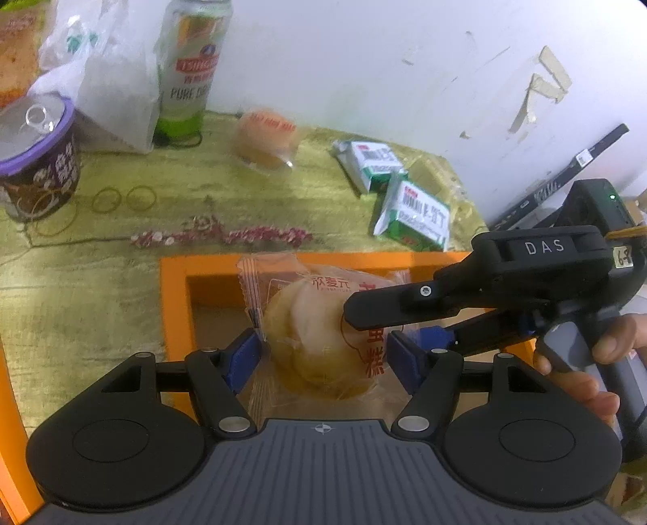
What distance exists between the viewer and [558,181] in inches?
28.53

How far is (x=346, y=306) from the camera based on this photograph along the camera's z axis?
0.445 ft

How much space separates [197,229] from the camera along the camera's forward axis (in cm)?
25.1

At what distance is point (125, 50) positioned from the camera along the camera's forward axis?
0.15 metres

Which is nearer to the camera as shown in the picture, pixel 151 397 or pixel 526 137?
pixel 151 397

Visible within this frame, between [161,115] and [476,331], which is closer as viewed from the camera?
[476,331]

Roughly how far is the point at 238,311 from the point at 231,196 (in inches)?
4.70

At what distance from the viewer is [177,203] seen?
253 mm

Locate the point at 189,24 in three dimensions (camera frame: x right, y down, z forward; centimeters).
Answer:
(-11.2, -20.1, 17.2)

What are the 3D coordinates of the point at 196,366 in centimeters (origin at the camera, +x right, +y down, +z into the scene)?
(-4.1, 3.2, 8.8)

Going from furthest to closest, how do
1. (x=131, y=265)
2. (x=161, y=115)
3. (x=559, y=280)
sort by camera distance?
(x=161, y=115) → (x=131, y=265) → (x=559, y=280)

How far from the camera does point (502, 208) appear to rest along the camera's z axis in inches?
33.40

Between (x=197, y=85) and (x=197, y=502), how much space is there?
0.31 metres

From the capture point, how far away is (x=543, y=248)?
99mm

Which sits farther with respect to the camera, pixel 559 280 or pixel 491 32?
pixel 491 32

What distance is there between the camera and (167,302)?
0.530 ft

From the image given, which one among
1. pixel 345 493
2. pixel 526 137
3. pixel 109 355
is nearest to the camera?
pixel 345 493

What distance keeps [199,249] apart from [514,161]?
0.73 metres

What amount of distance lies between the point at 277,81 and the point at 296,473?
38.5 cm

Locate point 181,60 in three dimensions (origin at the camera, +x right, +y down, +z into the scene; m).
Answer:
(-0.127, -0.182, 0.201)

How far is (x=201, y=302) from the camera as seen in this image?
214 mm

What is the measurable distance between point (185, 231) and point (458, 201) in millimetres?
343

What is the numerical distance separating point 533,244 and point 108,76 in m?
0.29
